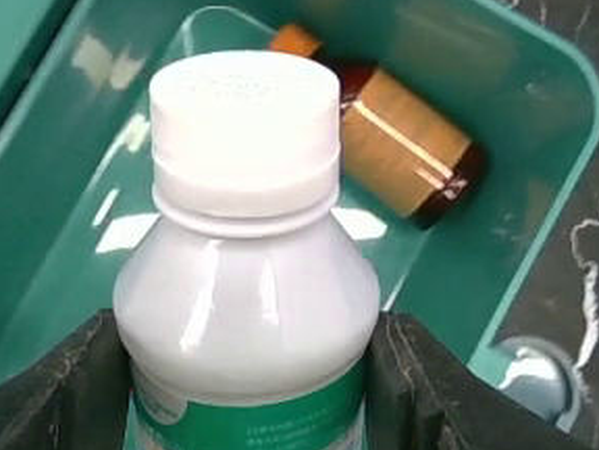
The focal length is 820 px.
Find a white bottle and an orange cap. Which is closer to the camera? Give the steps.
White bottle: at (246, 296), depth ≈ 12.1 cm
Orange cap: at (292, 38), depth ≈ 33.5 cm
Depths: 12.1 < 33.5
Answer: white bottle
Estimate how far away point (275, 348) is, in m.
0.121
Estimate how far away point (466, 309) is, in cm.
27.4
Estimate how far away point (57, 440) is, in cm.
9.3
